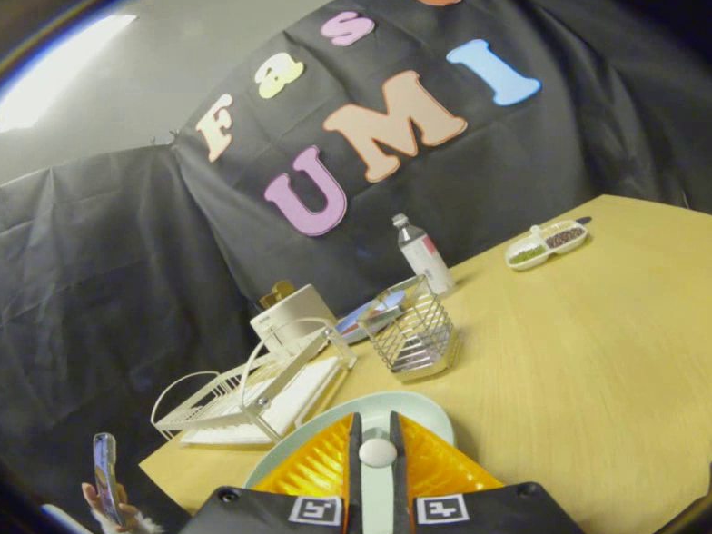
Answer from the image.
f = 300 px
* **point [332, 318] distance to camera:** 80.1 cm
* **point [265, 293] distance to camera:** 120.8 cm
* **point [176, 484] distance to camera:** 28.8 cm
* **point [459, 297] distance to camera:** 49.0 cm
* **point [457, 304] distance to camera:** 46.5 cm
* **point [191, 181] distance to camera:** 120.6 cm
